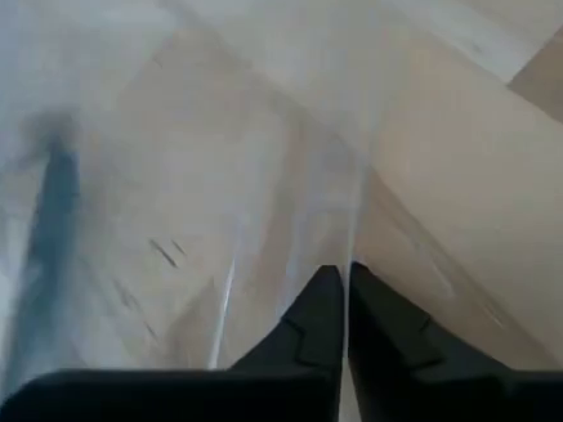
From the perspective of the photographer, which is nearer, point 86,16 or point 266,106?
point 266,106

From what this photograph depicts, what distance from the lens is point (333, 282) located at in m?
0.091

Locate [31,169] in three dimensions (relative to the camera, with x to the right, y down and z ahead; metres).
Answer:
(-0.099, -0.017, 0.170)

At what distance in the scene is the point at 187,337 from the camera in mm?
122

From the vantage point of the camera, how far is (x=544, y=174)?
0.087 meters

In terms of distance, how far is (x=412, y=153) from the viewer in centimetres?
9.9

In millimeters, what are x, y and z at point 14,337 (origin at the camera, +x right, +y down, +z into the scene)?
(-101, 48, 162)

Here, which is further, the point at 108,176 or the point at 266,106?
the point at 108,176

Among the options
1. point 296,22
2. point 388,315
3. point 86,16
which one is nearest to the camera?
point 388,315

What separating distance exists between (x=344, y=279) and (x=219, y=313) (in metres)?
0.040

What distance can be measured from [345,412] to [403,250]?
4.2cm

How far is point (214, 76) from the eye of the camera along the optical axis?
13.3 cm

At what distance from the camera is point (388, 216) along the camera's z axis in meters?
0.099

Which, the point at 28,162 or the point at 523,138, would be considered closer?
the point at 523,138

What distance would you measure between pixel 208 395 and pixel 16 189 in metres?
0.174

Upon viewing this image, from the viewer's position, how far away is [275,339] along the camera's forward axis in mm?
67

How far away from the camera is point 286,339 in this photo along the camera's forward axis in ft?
0.217

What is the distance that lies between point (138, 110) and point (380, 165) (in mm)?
89

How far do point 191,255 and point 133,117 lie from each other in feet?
0.184

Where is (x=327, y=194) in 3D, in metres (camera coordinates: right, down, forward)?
(0.012, -0.004, 0.108)

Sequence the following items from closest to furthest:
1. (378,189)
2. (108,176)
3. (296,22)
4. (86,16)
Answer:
(378,189)
(296,22)
(108,176)
(86,16)

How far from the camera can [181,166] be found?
0.133 m

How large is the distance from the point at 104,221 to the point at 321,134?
0.082 m
